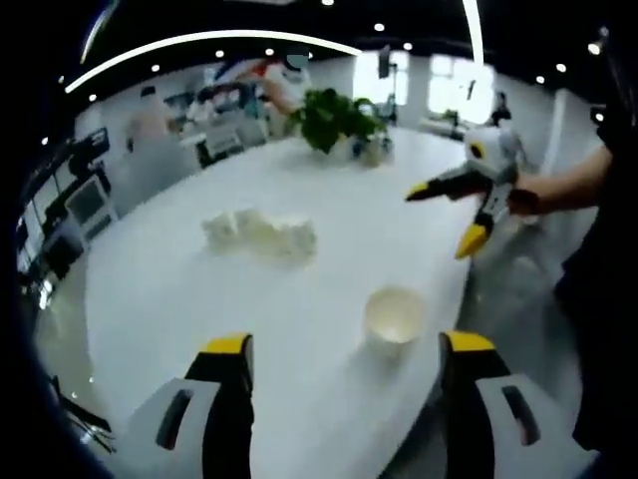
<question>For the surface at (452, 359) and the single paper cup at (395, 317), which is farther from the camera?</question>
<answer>single paper cup at (395, 317)</answer>
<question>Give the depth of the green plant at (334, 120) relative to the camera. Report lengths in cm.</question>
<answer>65.2</answer>
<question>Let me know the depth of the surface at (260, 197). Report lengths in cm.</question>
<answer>60.3</answer>
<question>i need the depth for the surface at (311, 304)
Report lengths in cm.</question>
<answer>32.2</answer>
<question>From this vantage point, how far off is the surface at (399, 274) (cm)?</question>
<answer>37.0</answer>
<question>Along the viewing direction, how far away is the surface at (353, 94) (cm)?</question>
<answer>472.8</answer>
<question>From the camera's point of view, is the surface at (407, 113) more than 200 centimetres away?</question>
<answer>Yes</answer>
